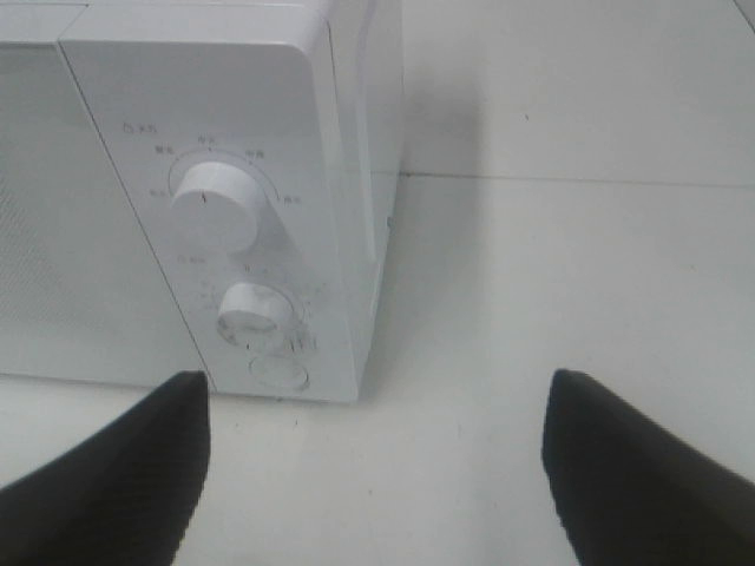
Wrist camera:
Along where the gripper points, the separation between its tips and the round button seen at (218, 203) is 0.13 metres.
